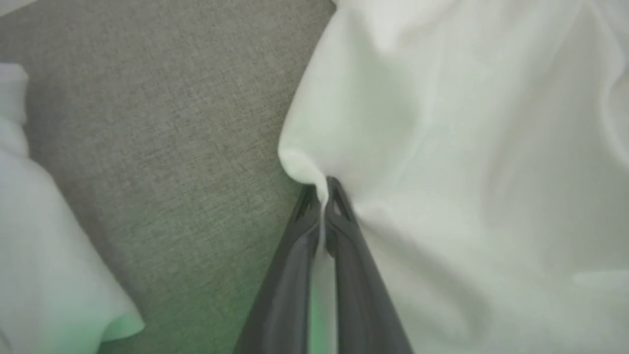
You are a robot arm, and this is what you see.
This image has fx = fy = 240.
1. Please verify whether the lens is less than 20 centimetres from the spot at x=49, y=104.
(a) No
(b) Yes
b
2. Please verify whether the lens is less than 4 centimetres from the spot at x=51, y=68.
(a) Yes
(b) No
b
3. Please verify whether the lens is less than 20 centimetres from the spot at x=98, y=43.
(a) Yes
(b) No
a
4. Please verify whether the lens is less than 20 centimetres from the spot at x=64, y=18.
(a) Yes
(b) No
a
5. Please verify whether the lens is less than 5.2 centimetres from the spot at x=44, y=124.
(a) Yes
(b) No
b
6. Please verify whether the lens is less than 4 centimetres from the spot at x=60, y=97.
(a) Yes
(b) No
b
